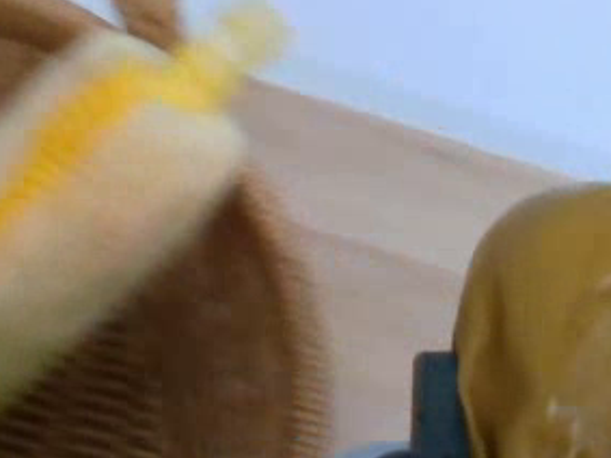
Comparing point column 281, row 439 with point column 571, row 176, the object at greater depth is point column 571, row 176.
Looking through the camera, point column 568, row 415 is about 0.157 m away.
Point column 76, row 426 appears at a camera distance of 0.400 m.
